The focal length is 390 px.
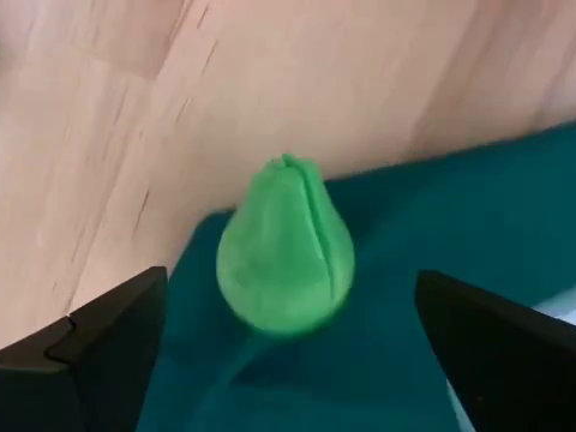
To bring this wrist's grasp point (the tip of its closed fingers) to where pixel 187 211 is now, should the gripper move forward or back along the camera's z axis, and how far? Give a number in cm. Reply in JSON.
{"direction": "forward", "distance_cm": 5.4}

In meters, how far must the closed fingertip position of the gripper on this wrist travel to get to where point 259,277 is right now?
0.017

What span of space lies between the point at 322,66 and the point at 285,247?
8.6 cm

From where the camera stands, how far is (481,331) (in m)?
0.087

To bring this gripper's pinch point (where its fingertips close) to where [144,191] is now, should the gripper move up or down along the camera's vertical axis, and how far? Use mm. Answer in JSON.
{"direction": "up", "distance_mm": 30}

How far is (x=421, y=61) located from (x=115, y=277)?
0.531 feet

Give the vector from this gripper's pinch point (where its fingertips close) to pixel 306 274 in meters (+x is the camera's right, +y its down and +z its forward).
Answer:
(0.005, -0.001, 0.016)

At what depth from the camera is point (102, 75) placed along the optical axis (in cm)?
14.9

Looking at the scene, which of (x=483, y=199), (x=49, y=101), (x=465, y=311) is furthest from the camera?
(x=483, y=199)

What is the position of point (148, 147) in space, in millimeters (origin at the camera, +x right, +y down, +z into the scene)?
(-58, -28, 157)

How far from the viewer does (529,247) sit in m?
0.188

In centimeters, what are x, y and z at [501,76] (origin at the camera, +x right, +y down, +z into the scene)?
(9.5, -6.2, 18.3)

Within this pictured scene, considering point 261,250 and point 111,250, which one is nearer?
point 261,250

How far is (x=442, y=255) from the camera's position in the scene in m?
0.179

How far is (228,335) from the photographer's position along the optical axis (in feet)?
0.536

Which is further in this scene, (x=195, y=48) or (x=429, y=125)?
(x=429, y=125)

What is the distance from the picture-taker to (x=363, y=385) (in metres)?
0.182

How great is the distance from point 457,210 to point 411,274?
0.034 m

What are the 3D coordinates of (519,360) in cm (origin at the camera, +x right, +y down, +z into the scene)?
(4.4, 2.8, 7.8)

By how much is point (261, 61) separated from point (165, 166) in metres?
0.059

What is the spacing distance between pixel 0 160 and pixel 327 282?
0.446 feet

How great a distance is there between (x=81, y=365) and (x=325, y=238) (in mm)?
83

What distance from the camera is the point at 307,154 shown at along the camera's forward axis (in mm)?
171

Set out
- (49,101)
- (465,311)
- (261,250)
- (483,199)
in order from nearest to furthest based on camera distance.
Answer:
(465,311), (261,250), (49,101), (483,199)

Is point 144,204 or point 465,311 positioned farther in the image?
point 144,204

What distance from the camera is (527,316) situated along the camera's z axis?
82 mm

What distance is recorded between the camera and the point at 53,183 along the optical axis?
0.495 feet
